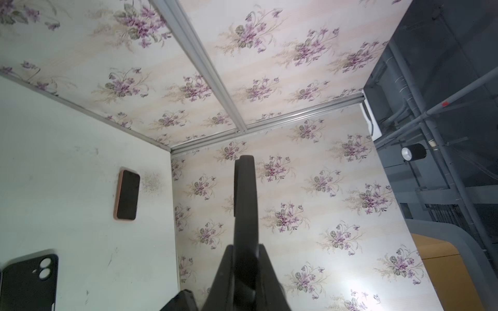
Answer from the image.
**Question:** the phone at pixel x=128, y=184, width
[A] 2.6 inches [B] 3.9 inches [C] 1.8 inches
**Answer:** A

**Question:** Guess how far the phone at pixel x=128, y=184 is from the lens.
[A] 38.0 inches [B] 22.9 inches [C] 13.7 inches
**Answer:** B

